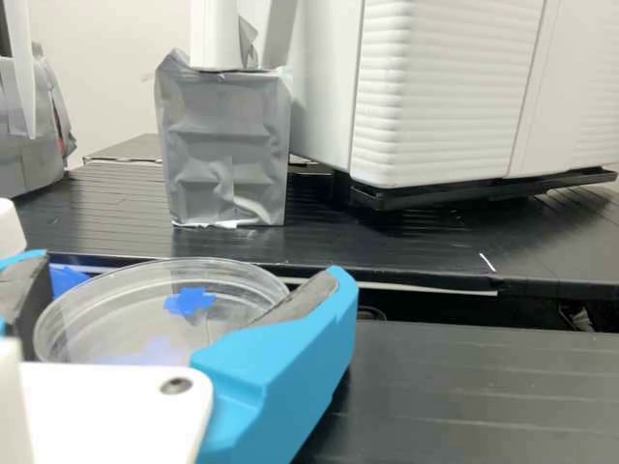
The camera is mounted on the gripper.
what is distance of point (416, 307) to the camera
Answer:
Around 0.266 m
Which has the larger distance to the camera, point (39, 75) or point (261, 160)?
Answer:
Point (39, 75)
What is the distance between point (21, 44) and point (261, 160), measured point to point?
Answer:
Around 0.184 m
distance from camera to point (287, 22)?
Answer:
Around 0.372 m
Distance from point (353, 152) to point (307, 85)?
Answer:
Around 0.086 m
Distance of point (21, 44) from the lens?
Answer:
Around 0.297 m
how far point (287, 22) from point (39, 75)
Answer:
Around 0.238 m
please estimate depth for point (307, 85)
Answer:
Around 0.356 m
